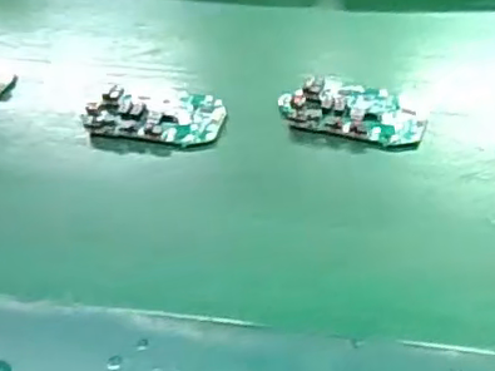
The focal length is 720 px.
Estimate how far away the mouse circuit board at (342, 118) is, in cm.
48.4
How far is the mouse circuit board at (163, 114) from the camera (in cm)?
48.6
